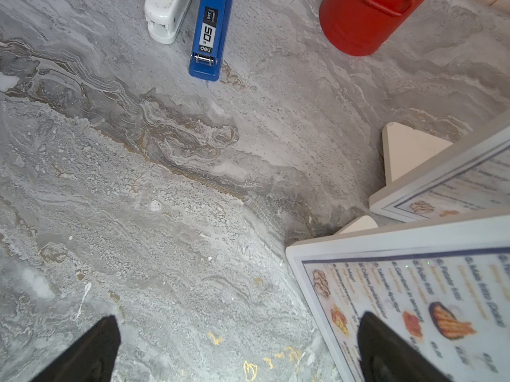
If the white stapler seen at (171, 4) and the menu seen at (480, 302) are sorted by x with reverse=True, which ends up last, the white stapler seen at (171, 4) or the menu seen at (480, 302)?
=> the white stapler
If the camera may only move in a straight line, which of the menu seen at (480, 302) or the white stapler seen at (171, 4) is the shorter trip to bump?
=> the menu
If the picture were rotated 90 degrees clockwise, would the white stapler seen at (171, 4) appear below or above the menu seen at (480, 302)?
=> above
